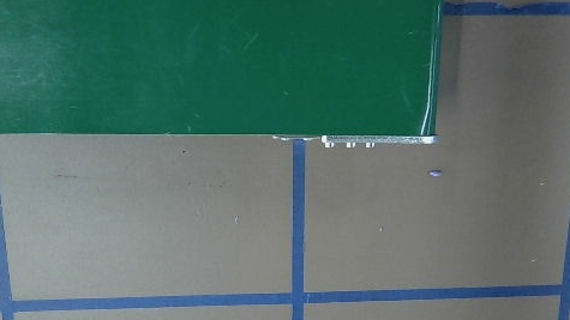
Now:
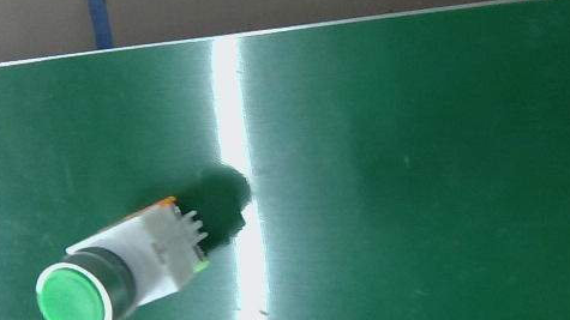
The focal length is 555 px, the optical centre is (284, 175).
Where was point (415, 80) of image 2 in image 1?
out of view
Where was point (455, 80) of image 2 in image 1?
out of view
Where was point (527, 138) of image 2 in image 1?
out of view
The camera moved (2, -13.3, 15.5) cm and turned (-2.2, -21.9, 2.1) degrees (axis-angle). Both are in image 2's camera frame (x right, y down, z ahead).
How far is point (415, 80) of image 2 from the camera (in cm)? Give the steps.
In image 1: out of view, so can't triangulate
Estimated depth ≈ 18.7 cm
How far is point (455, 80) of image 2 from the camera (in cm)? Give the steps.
In image 1: out of view, so can't triangulate
Estimated depth ≈ 18.4 cm
